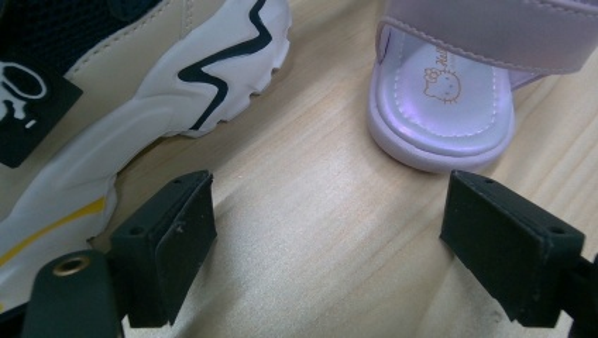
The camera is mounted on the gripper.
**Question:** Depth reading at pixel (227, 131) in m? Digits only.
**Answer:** 0.124

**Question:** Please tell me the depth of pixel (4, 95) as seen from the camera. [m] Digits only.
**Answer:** 0.060

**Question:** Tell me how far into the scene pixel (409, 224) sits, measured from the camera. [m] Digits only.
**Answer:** 0.105

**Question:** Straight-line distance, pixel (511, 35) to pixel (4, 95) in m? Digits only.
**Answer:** 0.112

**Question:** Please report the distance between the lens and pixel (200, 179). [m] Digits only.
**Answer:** 0.085

